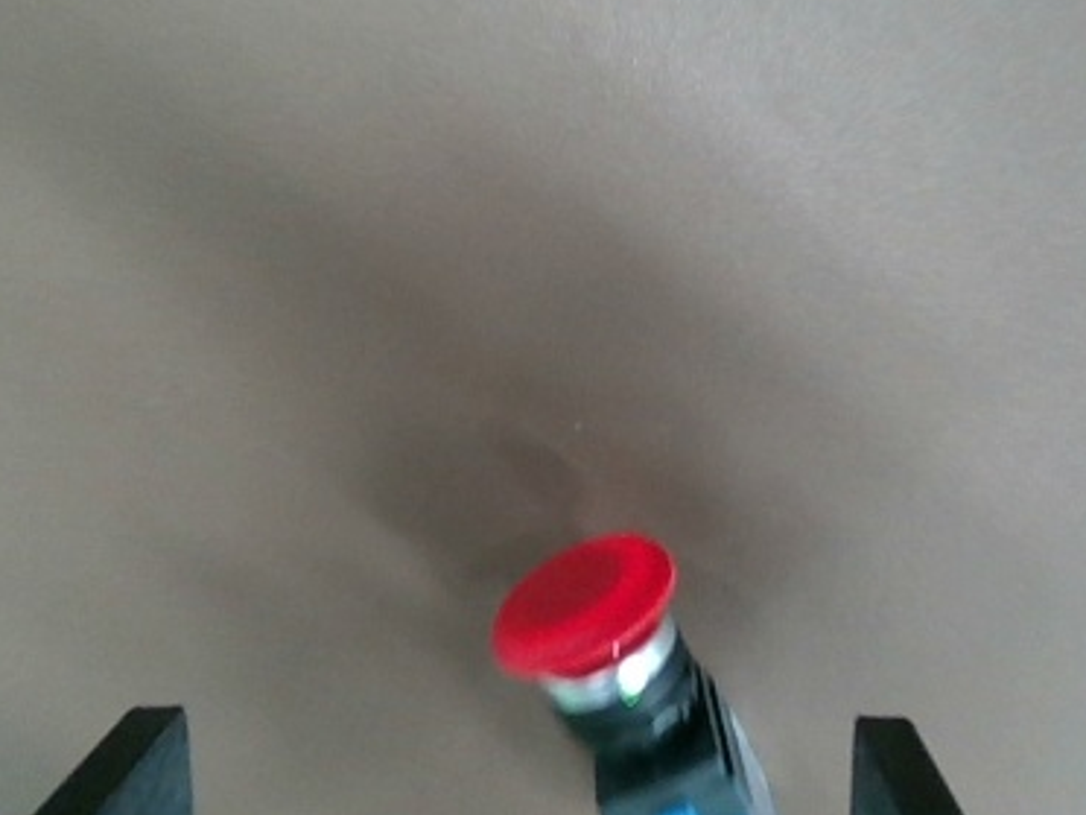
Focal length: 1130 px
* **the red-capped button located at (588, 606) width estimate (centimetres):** 3.7
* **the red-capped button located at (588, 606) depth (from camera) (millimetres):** 216
